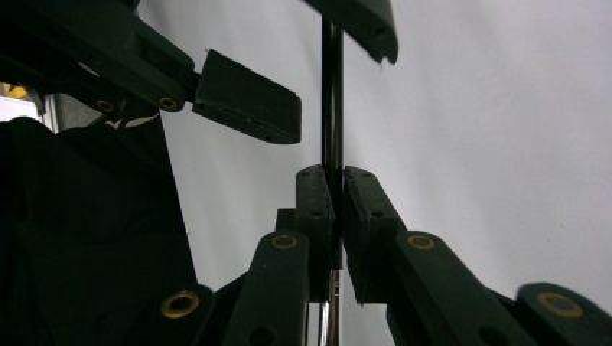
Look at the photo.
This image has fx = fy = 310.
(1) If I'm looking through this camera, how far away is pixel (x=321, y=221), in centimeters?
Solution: Around 7.3 centimeters.
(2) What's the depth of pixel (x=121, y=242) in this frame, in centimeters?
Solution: The depth is 24.4 centimeters.
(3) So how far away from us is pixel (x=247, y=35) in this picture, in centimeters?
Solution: That's 21.8 centimeters.
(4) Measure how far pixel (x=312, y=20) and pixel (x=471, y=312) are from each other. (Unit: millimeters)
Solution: approx 201 millimeters
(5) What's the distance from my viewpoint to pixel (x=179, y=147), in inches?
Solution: Roughly 8.6 inches.
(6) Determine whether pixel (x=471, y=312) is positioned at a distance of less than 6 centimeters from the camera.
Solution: yes
